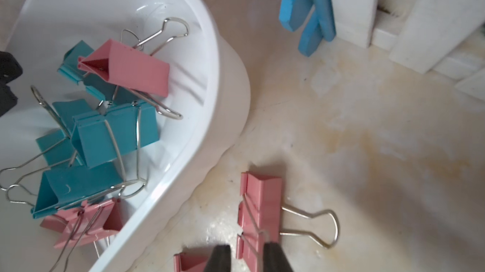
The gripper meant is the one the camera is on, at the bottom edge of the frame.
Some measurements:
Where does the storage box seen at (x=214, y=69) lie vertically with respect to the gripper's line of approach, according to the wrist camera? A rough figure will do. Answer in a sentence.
Moving 6cm up aligns it.
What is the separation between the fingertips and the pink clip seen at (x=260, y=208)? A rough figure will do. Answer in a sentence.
It measures 4cm.
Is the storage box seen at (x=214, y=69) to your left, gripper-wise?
yes
